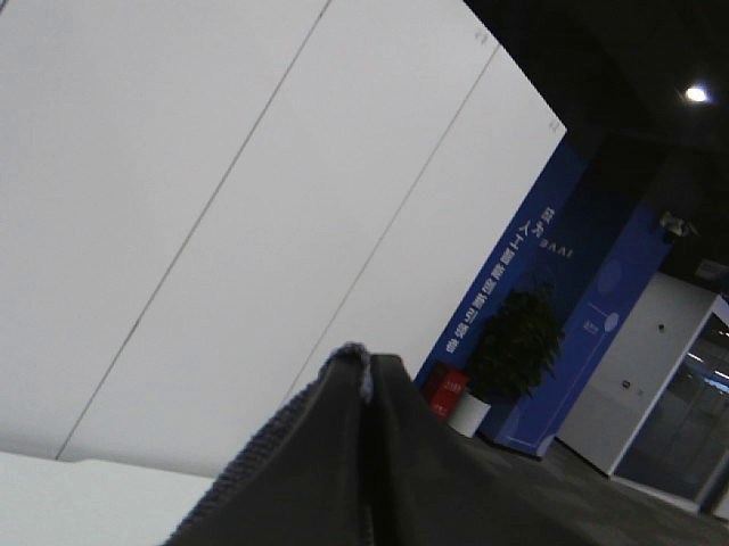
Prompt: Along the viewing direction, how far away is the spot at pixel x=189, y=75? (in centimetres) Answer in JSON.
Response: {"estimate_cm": 94.5}

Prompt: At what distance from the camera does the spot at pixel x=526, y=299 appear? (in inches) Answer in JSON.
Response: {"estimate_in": 215.1}

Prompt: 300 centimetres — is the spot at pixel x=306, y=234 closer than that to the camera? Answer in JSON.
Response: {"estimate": true}

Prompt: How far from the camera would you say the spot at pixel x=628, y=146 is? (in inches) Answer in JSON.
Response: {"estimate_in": 210.5}

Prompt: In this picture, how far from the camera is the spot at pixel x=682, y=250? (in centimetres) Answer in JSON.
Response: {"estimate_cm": 607.9}

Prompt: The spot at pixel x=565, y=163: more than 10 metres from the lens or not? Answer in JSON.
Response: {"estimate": false}

